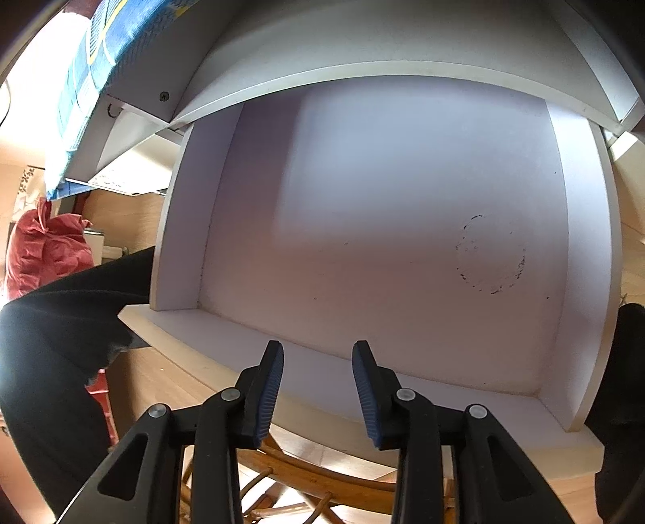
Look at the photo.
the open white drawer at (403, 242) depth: 21.3 cm
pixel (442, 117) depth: 19.2 cm
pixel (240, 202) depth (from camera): 28.3 cm
